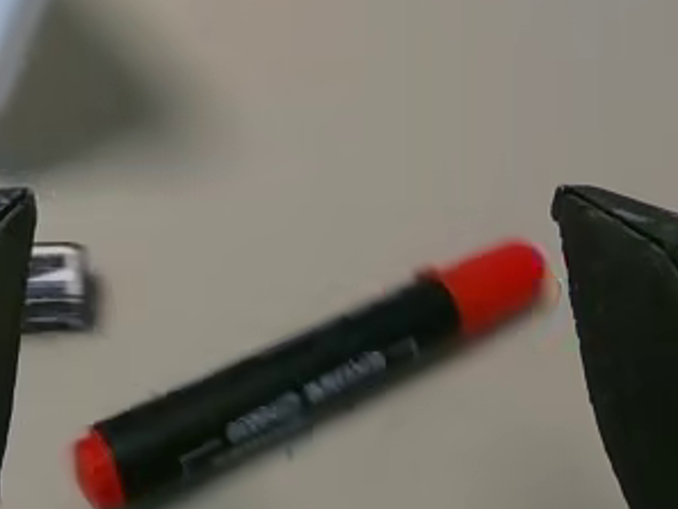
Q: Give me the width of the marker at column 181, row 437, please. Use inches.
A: 0.6 inches
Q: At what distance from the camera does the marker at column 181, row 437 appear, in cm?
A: 17.4 centimetres
